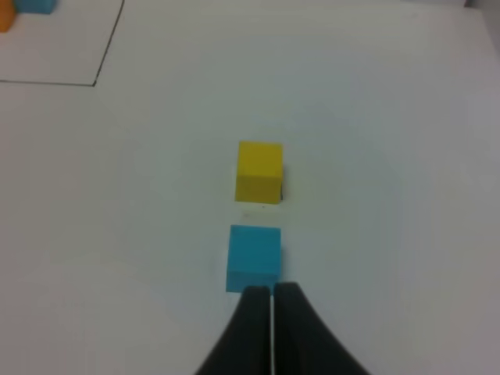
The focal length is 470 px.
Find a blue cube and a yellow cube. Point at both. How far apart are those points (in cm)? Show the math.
Blue cube: at (254, 258), depth ≈ 35.5 cm
Yellow cube: at (258, 173), depth ≈ 40.3 cm
Offset across the image ≈ 6.6 cm
Depth offset = 40.3 - 35.5 = 4.8 cm
Distance = √(offset across the image² + depth offset²) = √(6.6² + 4.8²) = 8.2 cm
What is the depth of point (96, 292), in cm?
37.1
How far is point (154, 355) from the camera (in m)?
0.346
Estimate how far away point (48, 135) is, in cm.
46.6
